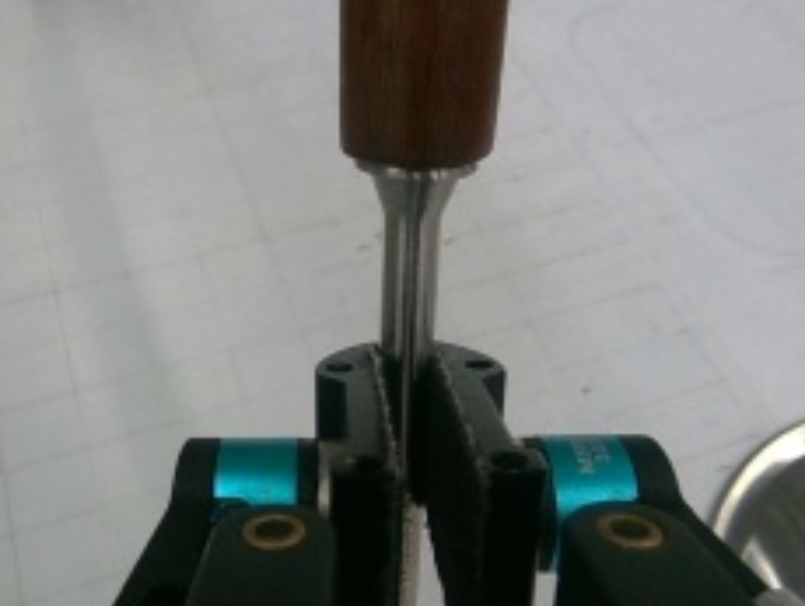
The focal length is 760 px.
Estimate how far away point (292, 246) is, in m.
0.26
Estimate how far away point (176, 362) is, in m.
0.23
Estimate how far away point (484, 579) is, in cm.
7.9
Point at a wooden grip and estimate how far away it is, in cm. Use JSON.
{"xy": [421, 5], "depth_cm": 8.2}
